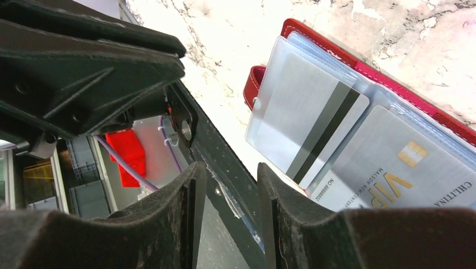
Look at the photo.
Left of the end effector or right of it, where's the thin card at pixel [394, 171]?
right
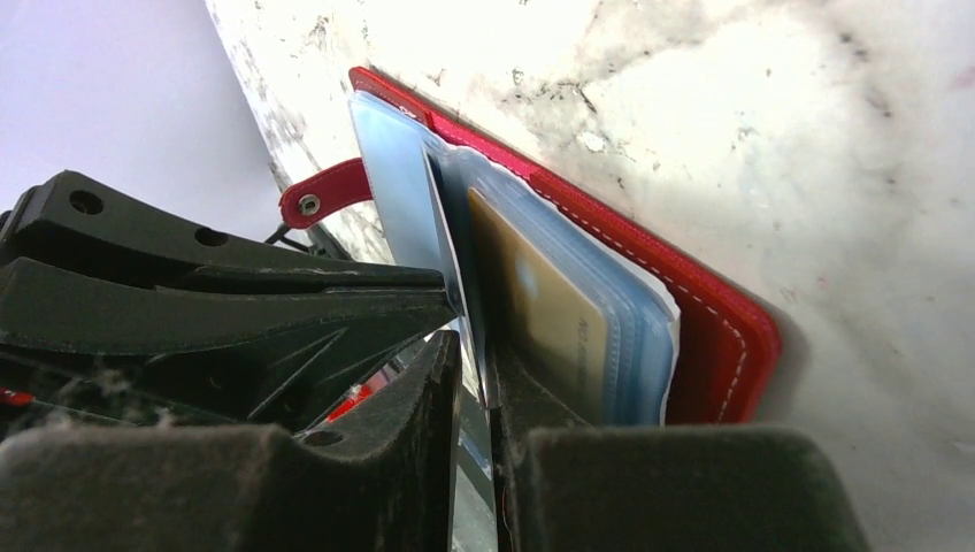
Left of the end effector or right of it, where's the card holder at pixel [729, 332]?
right
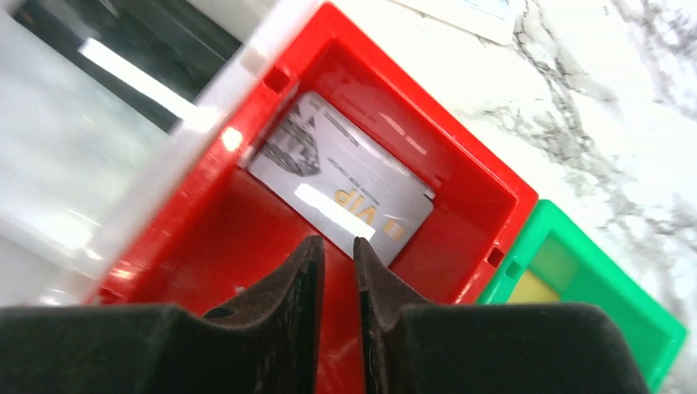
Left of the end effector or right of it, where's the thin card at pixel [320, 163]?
left
